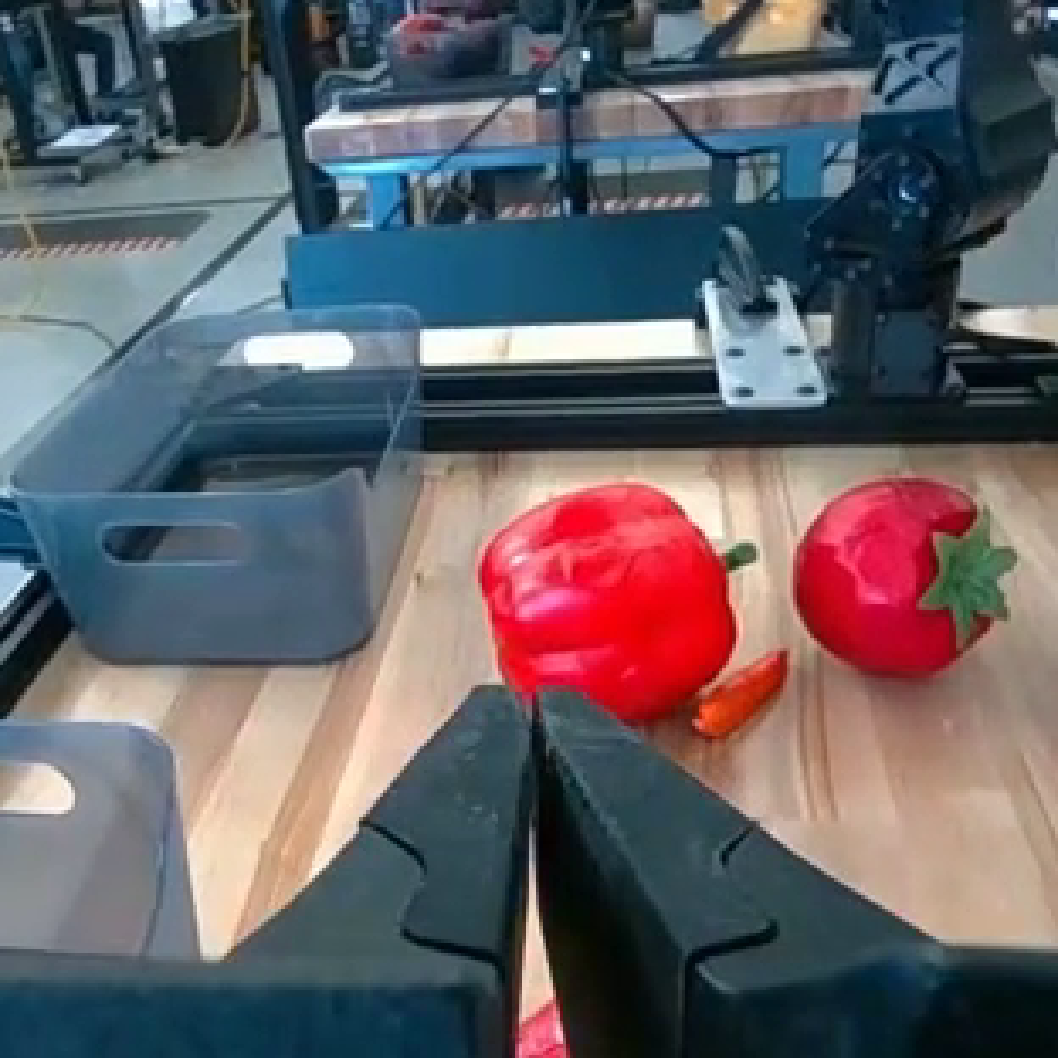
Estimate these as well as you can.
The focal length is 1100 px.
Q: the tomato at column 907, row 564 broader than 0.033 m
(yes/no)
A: yes
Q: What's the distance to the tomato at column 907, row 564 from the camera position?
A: It's roughly 35.8 cm from the lens.
